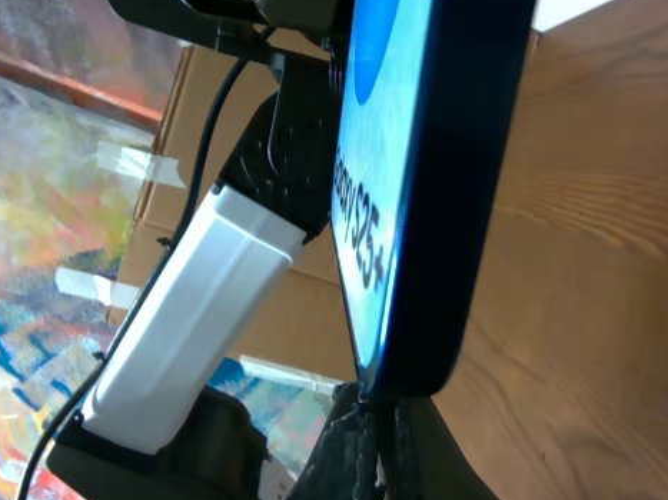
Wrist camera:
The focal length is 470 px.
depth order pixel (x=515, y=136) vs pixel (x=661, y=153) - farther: pixel (x=515, y=136)
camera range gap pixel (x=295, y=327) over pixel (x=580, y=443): 51.7 centimetres
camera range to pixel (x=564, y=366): 51.6 centimetres
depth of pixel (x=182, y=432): 31.1 centimetres
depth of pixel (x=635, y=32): 57.3 centimetres
